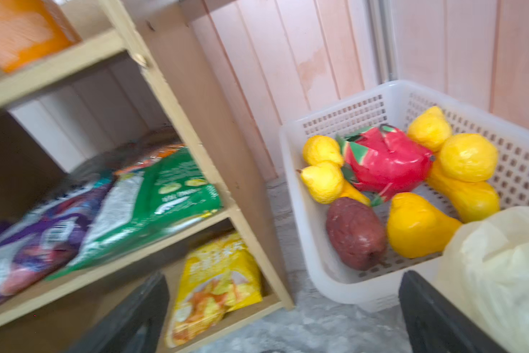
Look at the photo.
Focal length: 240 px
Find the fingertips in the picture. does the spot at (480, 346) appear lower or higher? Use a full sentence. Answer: The spot at (480, 346) is lower in the picture.
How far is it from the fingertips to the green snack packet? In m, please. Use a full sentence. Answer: From the fingertips, the distance to the green snack packet comes to 0.154 m.
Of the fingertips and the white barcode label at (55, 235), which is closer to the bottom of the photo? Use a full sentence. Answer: The fingertips are closer to the bottom edge than the white barcode label at (55, 235).
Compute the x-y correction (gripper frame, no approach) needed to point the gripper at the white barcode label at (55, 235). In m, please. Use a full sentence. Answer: The alignment correction needed for the white barcode label at (55, 235) in the end effector's frame is 0.223 m left and 0.095 m down.
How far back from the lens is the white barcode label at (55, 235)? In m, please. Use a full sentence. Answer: The white barcode label at (55, 235) appears at a camera distance of 0.240 m.
